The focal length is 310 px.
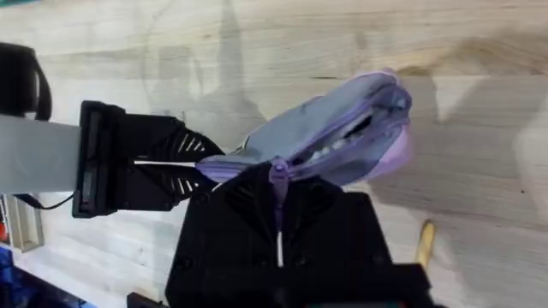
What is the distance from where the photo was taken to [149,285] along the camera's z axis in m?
0.55

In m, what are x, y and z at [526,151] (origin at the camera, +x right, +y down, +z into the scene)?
(0.221, 0.002, 0.278)

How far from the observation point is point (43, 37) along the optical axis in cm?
59.0

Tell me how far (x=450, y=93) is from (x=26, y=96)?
37.5 centimetres

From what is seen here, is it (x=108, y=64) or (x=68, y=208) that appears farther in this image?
(x=68, y=208)

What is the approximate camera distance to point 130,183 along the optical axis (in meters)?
0.28

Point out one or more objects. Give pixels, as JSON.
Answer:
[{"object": "bag", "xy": [342, 136]}]

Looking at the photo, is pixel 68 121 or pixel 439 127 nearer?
pixel 439 127

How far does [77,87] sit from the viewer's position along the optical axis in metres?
0.56

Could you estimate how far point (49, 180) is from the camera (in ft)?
0.80

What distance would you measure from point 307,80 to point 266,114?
6.8 centimetres

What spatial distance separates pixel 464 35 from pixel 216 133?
308 millimetres

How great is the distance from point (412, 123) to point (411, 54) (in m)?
0.07

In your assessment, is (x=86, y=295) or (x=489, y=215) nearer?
(x=489, y=215)

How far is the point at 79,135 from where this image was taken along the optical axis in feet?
0.87

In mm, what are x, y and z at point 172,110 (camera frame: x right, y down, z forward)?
(-156, -58, 466)

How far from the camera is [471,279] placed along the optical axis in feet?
1.03

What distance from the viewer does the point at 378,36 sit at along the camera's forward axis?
0.32 metres
